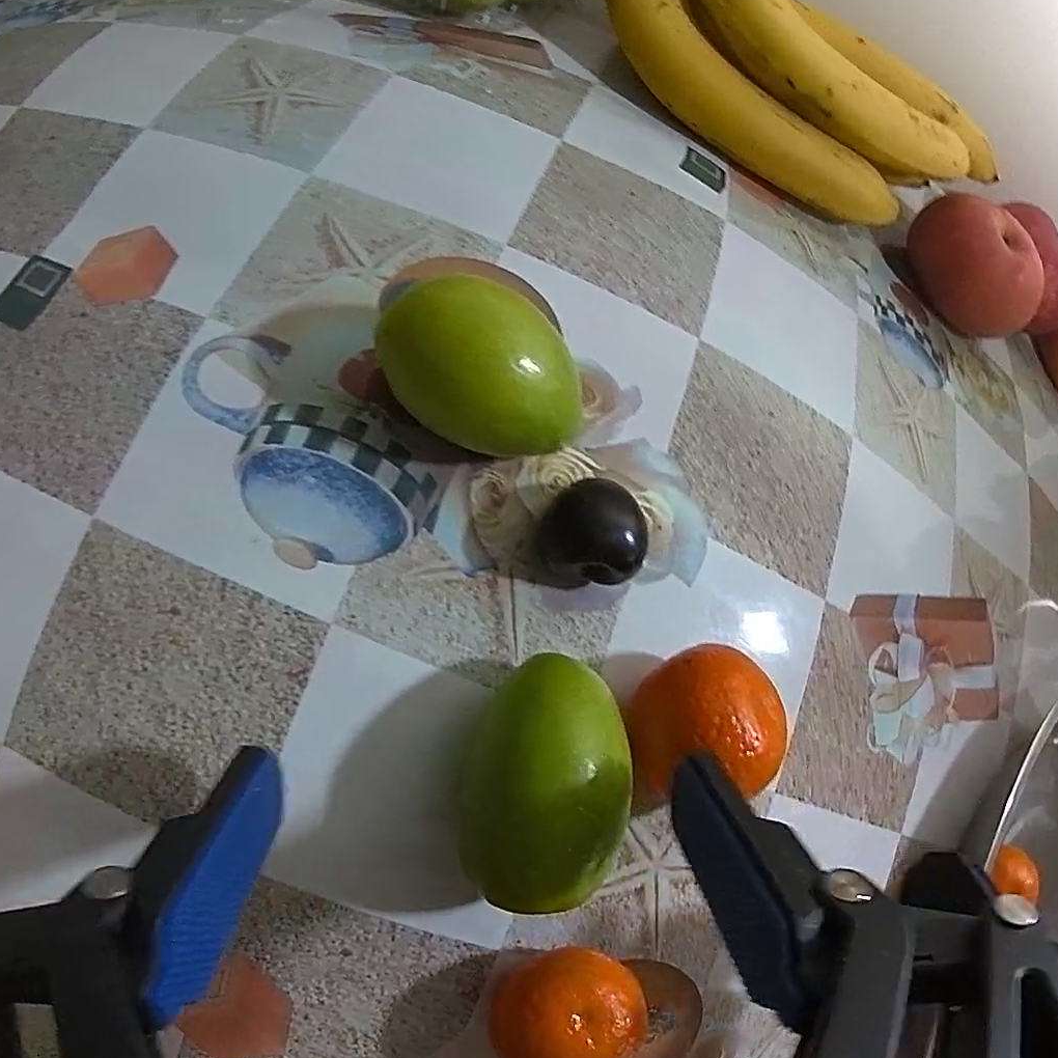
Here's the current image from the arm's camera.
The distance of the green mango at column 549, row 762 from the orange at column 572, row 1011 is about 2.3 inches.
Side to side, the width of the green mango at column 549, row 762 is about 1.4 inches.
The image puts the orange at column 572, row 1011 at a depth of 4.4 inches.
